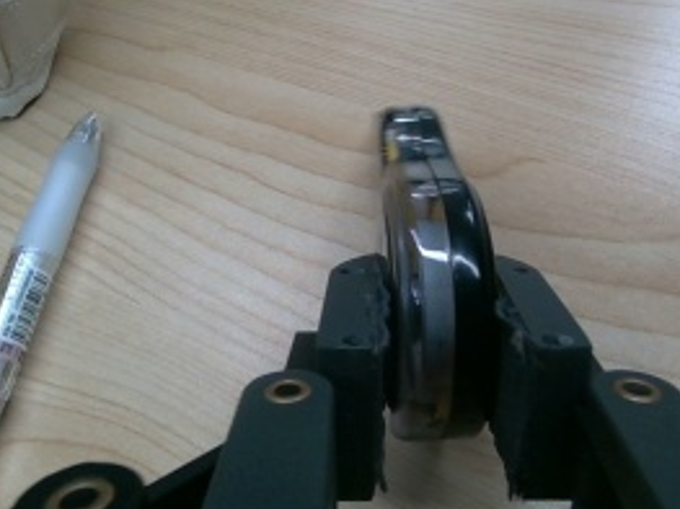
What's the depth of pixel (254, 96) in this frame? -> 0.186 m
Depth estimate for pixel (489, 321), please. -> 0.085 m
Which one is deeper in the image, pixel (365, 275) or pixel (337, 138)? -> Pixel (337, 138)
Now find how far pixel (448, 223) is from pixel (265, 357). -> 0.063 m
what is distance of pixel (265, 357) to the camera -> 0.132 m
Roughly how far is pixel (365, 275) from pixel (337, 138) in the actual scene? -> 0.083 m
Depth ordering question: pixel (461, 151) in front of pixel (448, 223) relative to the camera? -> No
